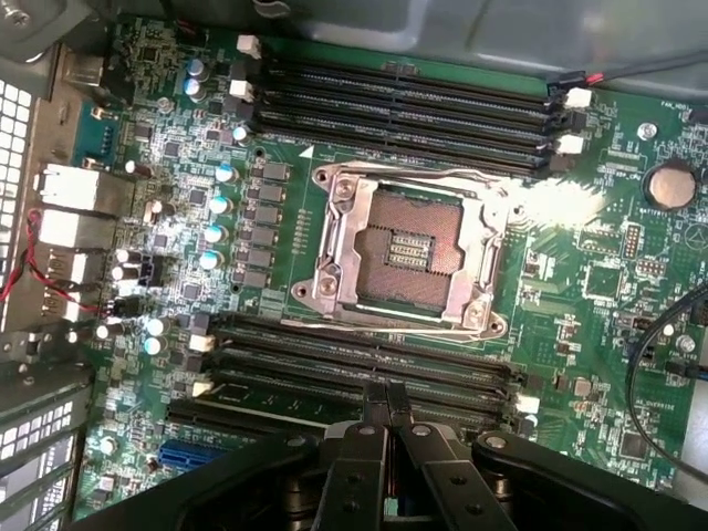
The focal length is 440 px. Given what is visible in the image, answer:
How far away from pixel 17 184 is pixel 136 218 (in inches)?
1.94

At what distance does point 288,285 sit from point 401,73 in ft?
0.37

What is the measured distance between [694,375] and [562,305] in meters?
0.06

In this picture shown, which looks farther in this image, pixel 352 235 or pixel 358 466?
pixel 352 235

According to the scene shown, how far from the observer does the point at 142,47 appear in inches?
8.33

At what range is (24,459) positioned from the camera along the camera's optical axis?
17.7 cm

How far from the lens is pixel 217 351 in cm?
20.1

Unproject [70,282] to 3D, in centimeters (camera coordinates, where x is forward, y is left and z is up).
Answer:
(19.9, 13.1, -0.6)

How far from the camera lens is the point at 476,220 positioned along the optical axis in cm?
20.0

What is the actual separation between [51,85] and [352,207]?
0.14 meters

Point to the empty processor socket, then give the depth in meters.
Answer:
(404, 249), 0.204 meters

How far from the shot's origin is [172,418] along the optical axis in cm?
20.3

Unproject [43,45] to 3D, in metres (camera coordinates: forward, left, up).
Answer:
(0.162, 0.117, 0.085)

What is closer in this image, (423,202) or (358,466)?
(358,466)

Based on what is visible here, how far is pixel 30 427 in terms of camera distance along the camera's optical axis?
177mm

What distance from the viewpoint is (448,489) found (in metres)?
0.08

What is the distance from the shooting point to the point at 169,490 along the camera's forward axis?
0.08 meters
